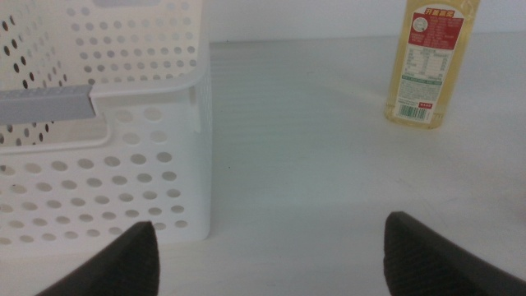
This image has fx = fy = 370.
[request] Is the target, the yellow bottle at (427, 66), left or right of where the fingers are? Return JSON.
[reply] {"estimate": "right"}
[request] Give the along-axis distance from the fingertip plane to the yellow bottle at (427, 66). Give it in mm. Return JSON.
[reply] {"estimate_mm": 256}
